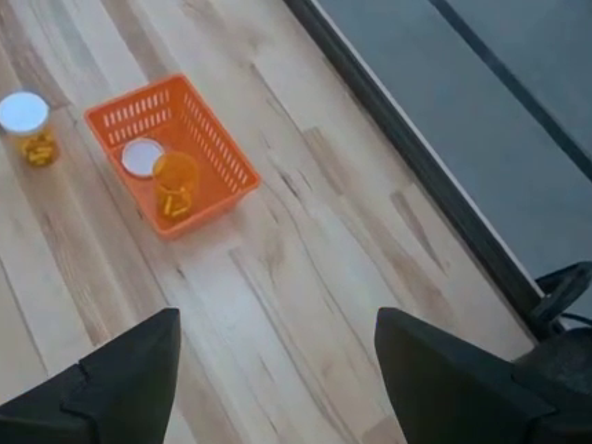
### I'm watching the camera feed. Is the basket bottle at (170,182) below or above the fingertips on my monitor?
above

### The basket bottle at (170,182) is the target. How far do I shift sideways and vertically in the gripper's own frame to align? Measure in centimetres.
left by 7.5 centimetres; down by 3.5 centimetres

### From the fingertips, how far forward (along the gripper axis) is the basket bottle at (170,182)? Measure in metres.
0.322 metres

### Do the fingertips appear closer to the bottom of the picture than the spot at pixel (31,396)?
no

